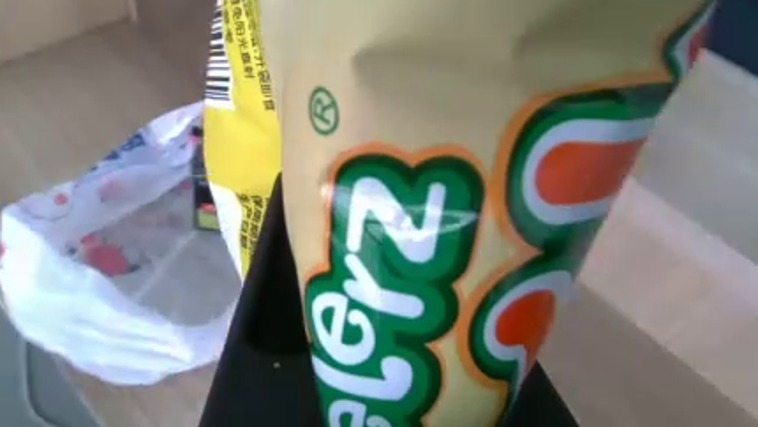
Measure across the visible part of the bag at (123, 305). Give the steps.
Actual size ≈ 22.3 cm
Opposite edges: (94, 167), (140, 383)
Size in pixels = √((140 - 94)² + (383 - 167)²) = 221 px
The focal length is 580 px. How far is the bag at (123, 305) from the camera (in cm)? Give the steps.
Depth = focal length × actual size / size in pixels = 580 × 22.3 / 221 = 58.5 cm
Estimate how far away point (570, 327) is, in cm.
58.0
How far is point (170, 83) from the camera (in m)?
0.748
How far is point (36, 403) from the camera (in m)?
1.121
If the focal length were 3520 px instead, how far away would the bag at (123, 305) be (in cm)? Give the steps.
Depth = focal length × actual size / size in pixels = 3520 × 22.3 / 221 = 355.2 cm
